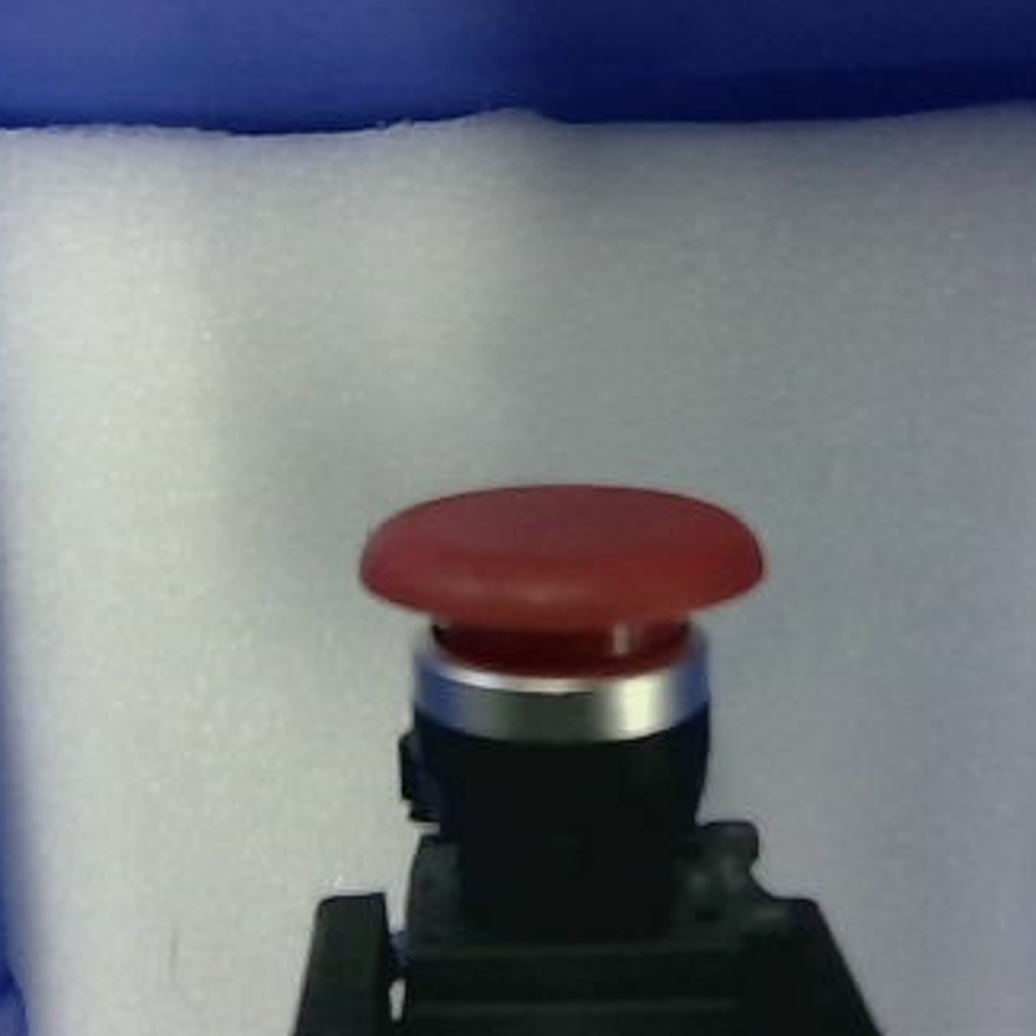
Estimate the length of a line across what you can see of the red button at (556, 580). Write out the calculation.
True size ≈ 3.8 cm
Opposite edges: (364, 580), (757, 580)
Size in the image = 757 − 364 = 393 px
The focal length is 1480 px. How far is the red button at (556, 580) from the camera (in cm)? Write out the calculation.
Depth = focal length × true size ÷ size in the image = 1480 × 3.8 ÷ 393 = 14.3 cm
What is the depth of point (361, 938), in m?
0.14
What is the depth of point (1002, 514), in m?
0.22
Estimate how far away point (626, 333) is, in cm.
22.3
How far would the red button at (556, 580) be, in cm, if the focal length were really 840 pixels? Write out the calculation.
Depth = focal length × true size ÷ size in the image = 840 × 3.8 ÷ 393 = 8.1 cm
